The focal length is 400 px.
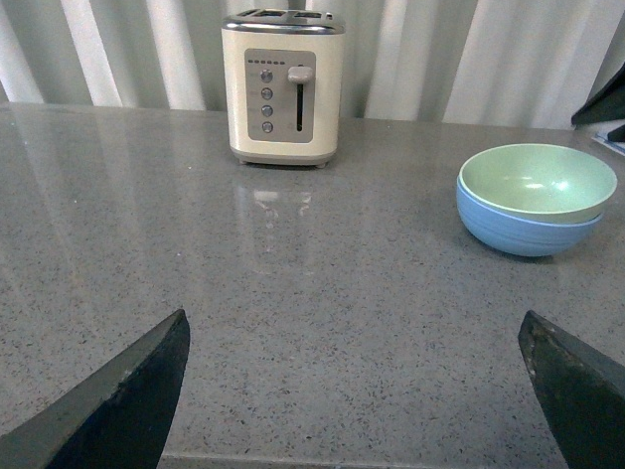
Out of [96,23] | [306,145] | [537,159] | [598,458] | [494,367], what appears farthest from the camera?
[96,23]

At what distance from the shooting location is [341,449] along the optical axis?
21.6cm

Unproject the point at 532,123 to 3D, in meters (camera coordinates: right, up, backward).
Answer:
(0.438, 0.221, -0.786)

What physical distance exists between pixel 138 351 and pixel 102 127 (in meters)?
0.74

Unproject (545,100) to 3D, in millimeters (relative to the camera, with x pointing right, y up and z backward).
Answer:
(446, 256, -756)

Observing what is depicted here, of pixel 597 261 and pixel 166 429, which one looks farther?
pixel 597 261

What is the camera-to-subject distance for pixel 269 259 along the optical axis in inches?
14.57

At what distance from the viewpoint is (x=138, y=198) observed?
47.1 centimetres

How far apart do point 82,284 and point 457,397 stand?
0.30m

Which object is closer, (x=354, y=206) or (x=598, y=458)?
(x=598, y=458)

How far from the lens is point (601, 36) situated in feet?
2.26

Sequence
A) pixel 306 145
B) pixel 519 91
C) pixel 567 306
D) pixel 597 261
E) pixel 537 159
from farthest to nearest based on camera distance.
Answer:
pixel 519 91 > pixel 306 145 > pixel 537 159 > pixel 597 261 > pixel 567 306

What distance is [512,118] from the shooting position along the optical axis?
784 millimetres

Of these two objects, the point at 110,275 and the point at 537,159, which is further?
the point at 537,159

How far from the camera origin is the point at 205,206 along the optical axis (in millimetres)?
458

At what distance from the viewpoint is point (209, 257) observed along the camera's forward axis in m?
0.37

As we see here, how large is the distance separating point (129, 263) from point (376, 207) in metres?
0.27

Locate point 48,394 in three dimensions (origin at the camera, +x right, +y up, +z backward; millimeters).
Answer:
(-162, -98, -239)

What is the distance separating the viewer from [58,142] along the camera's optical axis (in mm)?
631

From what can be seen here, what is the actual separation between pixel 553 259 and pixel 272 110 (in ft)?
1.16

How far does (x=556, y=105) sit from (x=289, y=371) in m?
0.77

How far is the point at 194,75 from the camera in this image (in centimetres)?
75.6

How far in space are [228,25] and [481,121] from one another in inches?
21.51
